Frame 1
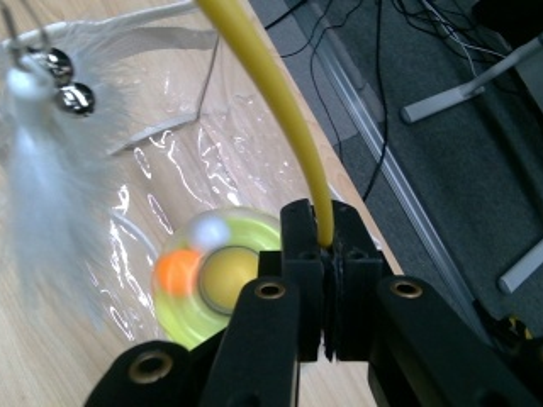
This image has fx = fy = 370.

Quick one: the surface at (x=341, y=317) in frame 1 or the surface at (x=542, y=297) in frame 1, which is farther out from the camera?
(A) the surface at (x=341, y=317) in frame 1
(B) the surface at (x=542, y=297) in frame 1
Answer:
(B)
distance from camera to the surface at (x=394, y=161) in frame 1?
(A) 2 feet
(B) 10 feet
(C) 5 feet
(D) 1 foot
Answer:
(C)
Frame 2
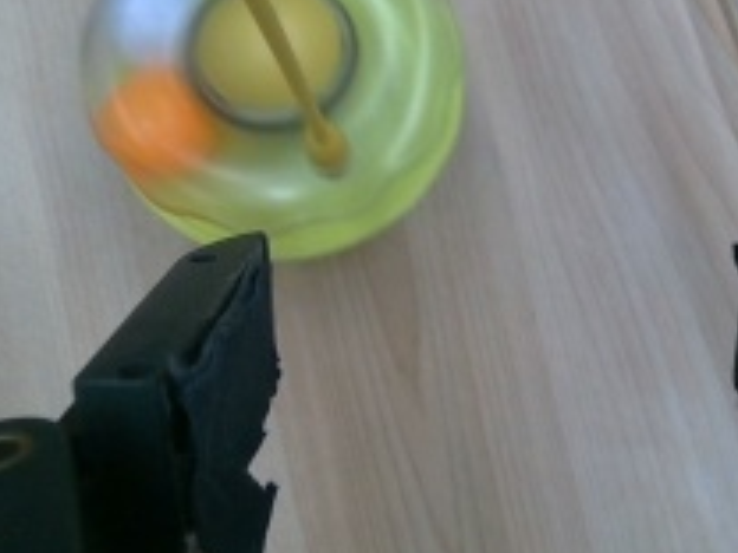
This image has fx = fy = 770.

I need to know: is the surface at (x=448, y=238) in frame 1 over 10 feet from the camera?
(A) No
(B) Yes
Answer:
(A)
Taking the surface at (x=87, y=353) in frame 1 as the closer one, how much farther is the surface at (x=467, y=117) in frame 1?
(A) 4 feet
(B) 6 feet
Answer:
(A)
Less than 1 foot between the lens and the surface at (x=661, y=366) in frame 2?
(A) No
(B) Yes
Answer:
(B)
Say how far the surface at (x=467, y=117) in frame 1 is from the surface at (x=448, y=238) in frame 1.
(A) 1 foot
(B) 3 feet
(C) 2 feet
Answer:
(C)
